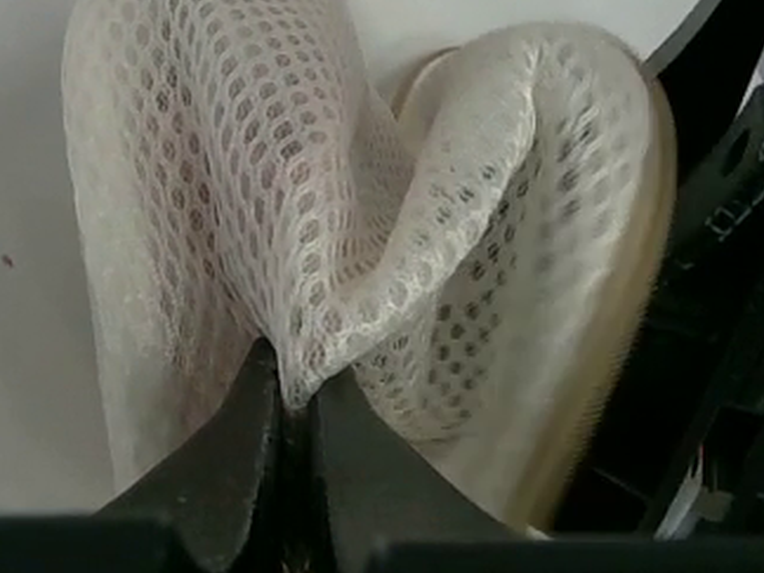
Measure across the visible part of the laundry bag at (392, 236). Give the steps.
Actual size ≈ 9.5 cm
Opposite edges: (76, 198), (659, 269)
Size in pixels = √((659 - 76)² + (269 - 198)²) = 587 px
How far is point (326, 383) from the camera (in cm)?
12.0
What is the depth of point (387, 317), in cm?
12.4
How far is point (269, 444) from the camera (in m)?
0.10
